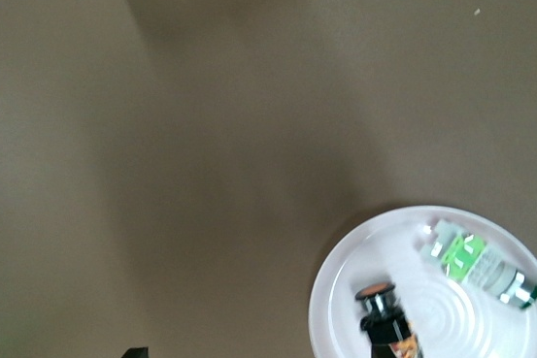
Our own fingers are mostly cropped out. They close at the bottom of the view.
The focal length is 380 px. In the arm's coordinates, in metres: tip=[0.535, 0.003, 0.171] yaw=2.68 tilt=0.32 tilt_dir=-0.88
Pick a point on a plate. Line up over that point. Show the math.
Plate: pixel (492, 352)
Where the gripper would land: (325, 287)
Offset right in the picture ~ 0.129 m
Offset up in the picture ~ -0.048 m
Picture right, in the arm's axes = (cos(yaw), sin(yaw)) = (cos(2.68), sin(2.68)) = (-0.895, 0.445)
Picture up, in the arm's axes = (-sin(yaw), cos(yaw)) = (-0.445, -0.895)
Move = offset right * picture right + offset up * picture up = 0.129 * (-0.895, 0.445) + (-0.048) * (-0.445, -0.895) = (-0.094, 0.100) m
Goal = tip + move = (0.535, 0.003) + (-0.094, 0.100) = (0.441, 0.103) m
Length of the move = sqrt((-0.094)**2 + 0.100**2) = 0.137 m
Lined up to begin with (within 0.02 m)? 0.137 >= 0.02, so no
